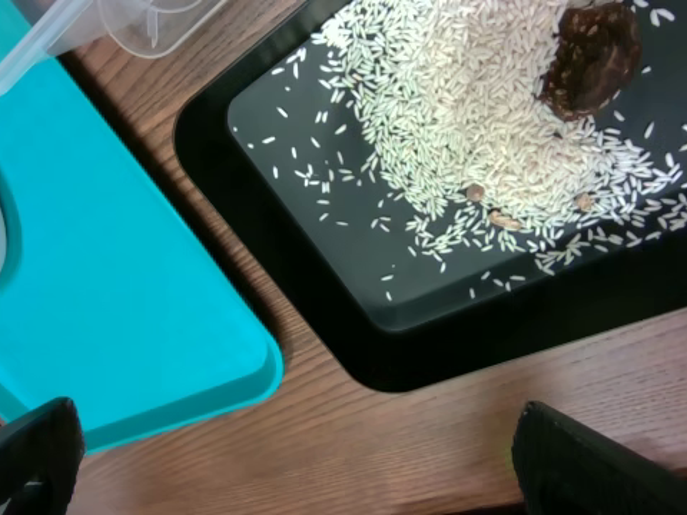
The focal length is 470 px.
Q: What's the depth of point [643, 375] in this frame?
A: 28.2 cm
Q: How far apart, point to point, are point [666, 165] and point [43, 299]?
A: 38.6 cm
Q: Estimate, in the real 3D scene, the distance from point [515, 77] to point [643, 375].
A: 19.0 cm
Q: Estimate depth: point [238, 286].
A: 29.1 cm
